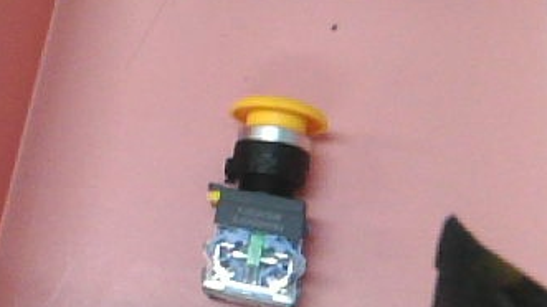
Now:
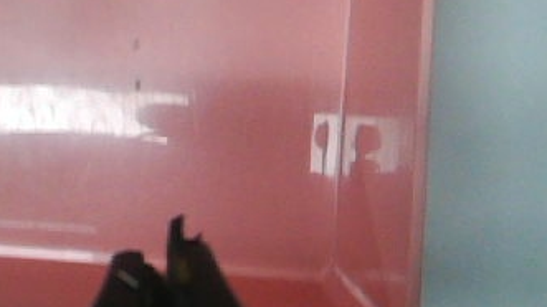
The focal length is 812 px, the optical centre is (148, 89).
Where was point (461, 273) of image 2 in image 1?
out of view
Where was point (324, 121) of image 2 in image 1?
out of view
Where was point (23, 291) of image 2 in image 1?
out of view
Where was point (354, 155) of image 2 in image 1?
out of view
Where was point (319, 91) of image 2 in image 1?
out of view
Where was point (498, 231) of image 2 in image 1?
out of view
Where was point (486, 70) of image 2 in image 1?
out of view
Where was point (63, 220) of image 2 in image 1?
out of view
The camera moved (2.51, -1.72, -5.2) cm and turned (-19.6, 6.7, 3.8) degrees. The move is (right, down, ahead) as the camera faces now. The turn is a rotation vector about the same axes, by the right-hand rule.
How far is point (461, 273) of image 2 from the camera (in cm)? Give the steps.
Match in image 1: out of view, so can't triangulate
Depth by eye ≈ 36.7 cm
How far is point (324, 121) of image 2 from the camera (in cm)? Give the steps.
Match in image 1: out of view, so can't triangulate
Depth by eye ≈ 37.0 cm
